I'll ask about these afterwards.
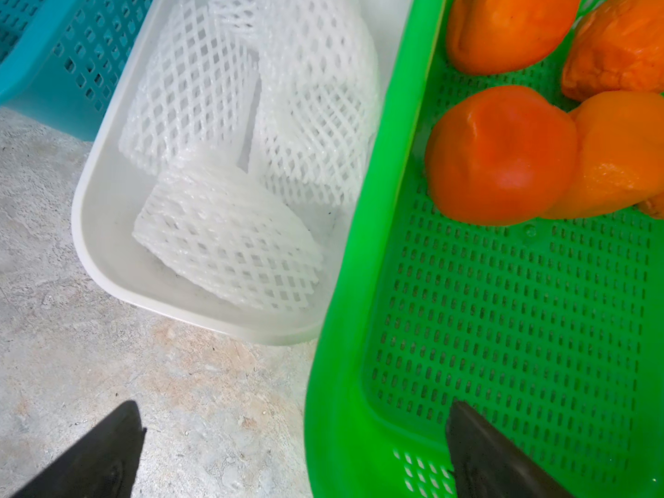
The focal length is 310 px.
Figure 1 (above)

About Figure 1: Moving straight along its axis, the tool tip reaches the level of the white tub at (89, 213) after 95 mm.
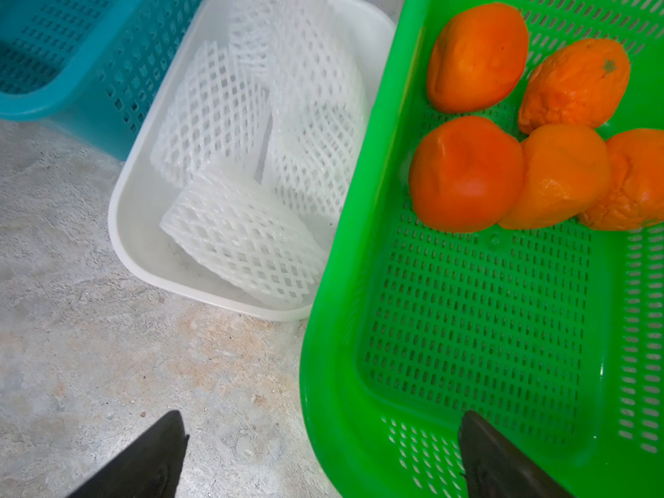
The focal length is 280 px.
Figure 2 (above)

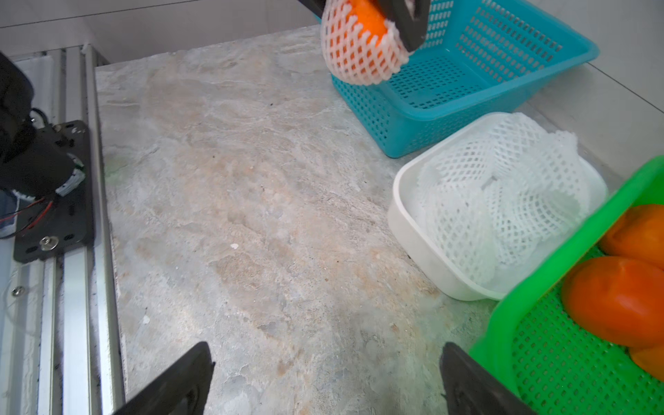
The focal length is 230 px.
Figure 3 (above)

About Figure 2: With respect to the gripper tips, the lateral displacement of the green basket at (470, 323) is 126 mm right.
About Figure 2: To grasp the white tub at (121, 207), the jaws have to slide left.
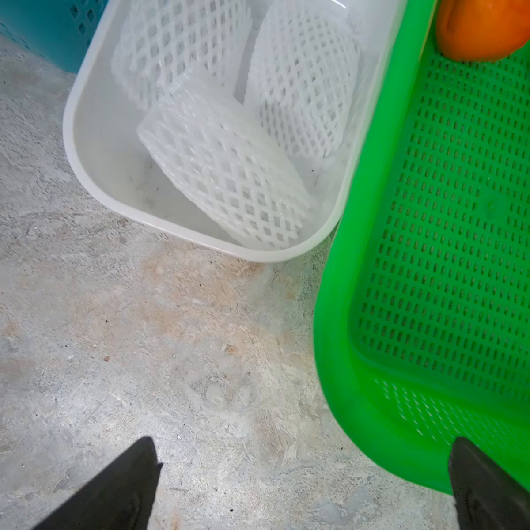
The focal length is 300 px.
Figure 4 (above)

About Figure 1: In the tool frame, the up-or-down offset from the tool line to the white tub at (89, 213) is 23 mm up.
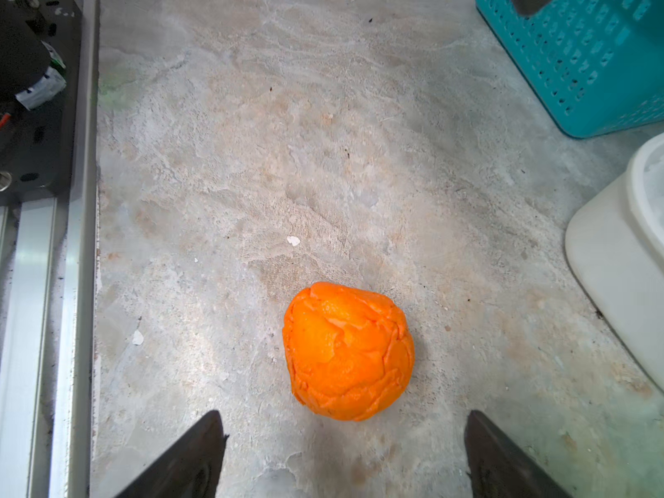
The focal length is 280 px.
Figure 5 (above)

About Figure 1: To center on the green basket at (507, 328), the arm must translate right.
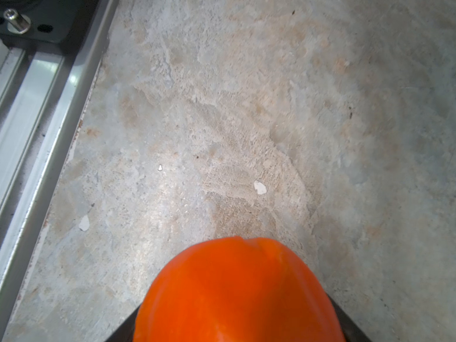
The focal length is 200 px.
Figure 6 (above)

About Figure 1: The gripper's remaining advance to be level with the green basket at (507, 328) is 105 mm.
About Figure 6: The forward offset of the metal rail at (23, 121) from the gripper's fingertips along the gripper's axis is 80 mm.
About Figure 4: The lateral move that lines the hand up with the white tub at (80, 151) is 121 mm left.
